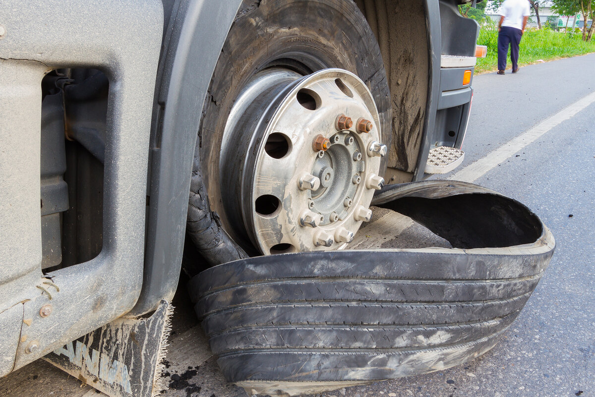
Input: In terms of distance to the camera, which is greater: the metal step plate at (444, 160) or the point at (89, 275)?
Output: the metal step plate at (444, 160)
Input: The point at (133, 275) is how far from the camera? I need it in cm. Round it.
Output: 259 centimetres
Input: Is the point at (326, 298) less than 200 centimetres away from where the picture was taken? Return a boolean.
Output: false
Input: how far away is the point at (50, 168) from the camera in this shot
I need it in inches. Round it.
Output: 100 inches
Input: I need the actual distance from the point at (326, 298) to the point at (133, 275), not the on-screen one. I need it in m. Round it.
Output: 0.74 metres
